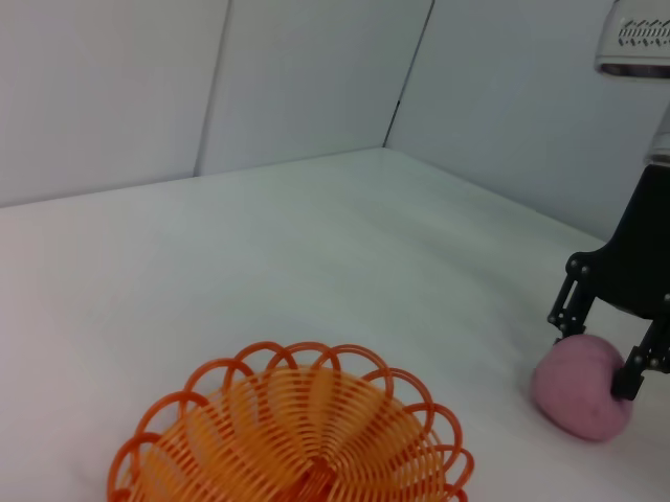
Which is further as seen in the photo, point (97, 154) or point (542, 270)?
point (542, 270)

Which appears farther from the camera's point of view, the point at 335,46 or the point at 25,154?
the point at 335,46

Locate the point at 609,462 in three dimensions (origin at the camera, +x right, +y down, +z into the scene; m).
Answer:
(0.168, 0.125, 0.384)

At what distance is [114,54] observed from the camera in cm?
46.2

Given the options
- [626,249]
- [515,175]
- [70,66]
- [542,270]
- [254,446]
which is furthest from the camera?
[515,175]

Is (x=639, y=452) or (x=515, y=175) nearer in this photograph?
(x=639, y=452)

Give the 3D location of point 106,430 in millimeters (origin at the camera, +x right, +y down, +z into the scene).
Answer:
(-102, 82, 297)

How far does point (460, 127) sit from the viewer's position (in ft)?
2.797

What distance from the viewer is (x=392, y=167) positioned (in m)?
0.820

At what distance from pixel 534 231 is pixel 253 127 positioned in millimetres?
348

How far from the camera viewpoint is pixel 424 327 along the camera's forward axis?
46.5cm

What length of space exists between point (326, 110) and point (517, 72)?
253 mm

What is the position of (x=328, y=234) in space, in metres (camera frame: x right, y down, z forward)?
(0.000, -0.017, 0.567)

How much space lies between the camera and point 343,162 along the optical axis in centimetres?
78.0

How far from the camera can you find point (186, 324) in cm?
38.7

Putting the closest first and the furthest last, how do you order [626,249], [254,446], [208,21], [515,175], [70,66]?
[254,446] → [626,249] → [70,66] → [208,21] → [515,175]

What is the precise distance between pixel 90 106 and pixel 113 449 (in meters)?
0.276

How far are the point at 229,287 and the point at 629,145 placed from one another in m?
0.545

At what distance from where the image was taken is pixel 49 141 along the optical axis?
17.93 inches

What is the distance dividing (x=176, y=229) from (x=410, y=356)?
8.08 inches

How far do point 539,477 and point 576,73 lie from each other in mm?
557

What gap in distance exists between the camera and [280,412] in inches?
12.04

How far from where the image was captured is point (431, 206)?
725 mm
